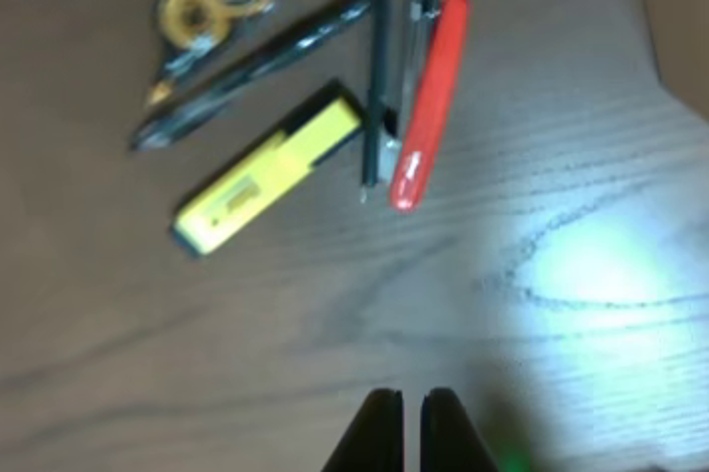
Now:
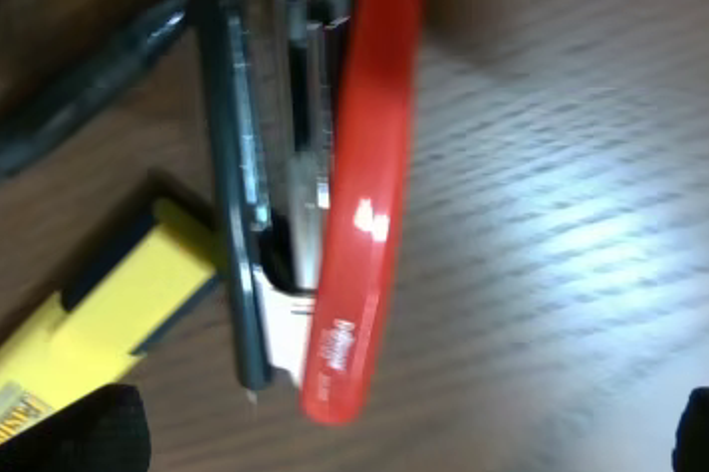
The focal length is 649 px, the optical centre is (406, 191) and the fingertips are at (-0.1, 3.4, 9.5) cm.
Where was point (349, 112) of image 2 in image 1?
[434, 52]
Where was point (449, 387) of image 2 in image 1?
[460, 217]
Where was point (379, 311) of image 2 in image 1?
[433, 149]
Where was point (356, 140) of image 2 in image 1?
[435, 65]
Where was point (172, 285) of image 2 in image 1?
[339, 128]
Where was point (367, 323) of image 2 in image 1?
[427, 154]
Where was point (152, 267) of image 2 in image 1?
[333, 117]
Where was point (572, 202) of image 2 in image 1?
[532, 118]
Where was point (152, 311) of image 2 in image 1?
[327, 140]
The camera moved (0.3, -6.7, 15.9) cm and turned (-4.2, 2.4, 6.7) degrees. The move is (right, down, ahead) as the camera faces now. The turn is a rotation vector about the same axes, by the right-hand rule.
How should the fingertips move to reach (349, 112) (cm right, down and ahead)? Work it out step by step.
Same point in image 1: (434, 52)
Lens distortion: small
Without the rotation = (434, 52) rotated by (4.2, -2.4, -6.7) degrees = (388, 1)
Disparity in y = 1 - 112 = -111 px
Pixels from centre = 1 - 191 = -190 px
Depth = (focal length × move down - pixels from centre × move ahead) / disparity = (649 × (-6.7) - (-190) × 15.9) / (-111) = (-4348.3 - (-3021)) / (-111) = -1327.3 / (-111) = 12.0 cm
Right of the camera = (x - centre x) × depth / focal length = (349 - 406) × 12.0 / 649 = -1.1 cm
Down from the camera = (y - centre y) × depth / focal length = (112 - 191) × 12.0 / 649 = -1.5 cm
Offset = (right, down, depth) - fingertips = (-1.1, -1.5, 12.0) - (-0.1, 3.4, 9.5) = (-1.0, -4.9, 2.5) cm
Would the fingertips close on that exact spot? no
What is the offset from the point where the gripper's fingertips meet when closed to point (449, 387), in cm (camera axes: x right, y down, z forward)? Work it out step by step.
Same point in image 1: (460, 217)
Lens distortion: small
Without the rotation = (460, 217) rotated by (4.2, -2.4, -6.7) degrees = (433, 165)
Disparity in y = 165 - 387 = -222 px
Pixels from centre = 165 - 191 = -26 px
Depth = (focal length × move down - pixels from centre × move ahead) / disparity = (649 × (-6.7) - (-26) × 15.9) / (-222) = (-4348.3 - (-413.4)) / (-222) = -3934.9 / (-222) = 17.7 cm
Right of the camera = (x - centre x) × depth / focal length = (449 - 406) × 17.7 / 649 = 1.2 cm
Down from the camera = (y - centre y) × depth / focal length = (387 - 191) × 17.7 / 649 = 5.3 cm
Offset = (right, down, depth) - fingertips = (1.2, 5.3, 17.7) - (-0.1, 3.4, 9.5) = (1.3, 1.9, 8.2) cm
Would the fingertips close on that exact spot? no
